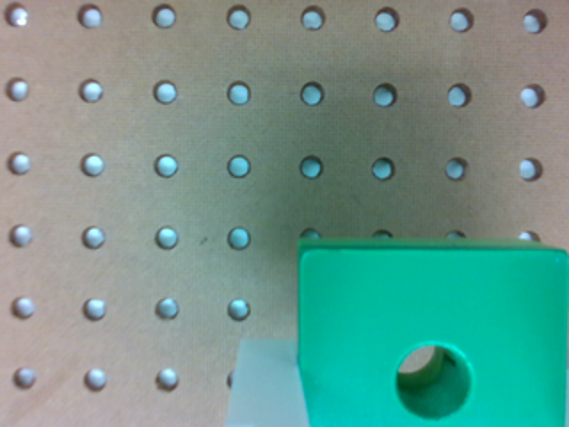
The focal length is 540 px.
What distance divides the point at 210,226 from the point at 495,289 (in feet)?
0.324

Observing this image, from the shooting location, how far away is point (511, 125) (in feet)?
0.601

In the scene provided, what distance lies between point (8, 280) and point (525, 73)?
0.186m

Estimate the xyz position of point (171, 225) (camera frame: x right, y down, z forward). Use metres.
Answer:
(-0.039, 0.004, 0.185)

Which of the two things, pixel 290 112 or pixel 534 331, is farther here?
pixel 290 112

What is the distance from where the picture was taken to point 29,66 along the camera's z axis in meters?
0.182

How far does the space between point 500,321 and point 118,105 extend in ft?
0.440

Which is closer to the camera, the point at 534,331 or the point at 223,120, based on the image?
the point at 534,331

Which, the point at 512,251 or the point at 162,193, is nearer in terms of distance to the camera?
the point at 512,251

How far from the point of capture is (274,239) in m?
0.185

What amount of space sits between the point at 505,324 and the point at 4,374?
0.533 ft

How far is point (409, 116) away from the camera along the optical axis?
0.600 ft

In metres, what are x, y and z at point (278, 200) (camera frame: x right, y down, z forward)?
(-0.003, -0.004, 0.184)

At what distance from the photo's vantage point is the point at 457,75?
182mm

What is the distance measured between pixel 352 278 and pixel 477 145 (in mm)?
91

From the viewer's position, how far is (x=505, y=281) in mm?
115

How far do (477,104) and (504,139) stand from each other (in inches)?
0.59

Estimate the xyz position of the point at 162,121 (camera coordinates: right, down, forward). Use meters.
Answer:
(-0.041, -0.030, 0.183)

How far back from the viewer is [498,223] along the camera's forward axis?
0.185m

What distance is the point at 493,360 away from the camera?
0.381 ft

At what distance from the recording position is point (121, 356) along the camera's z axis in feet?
0.615
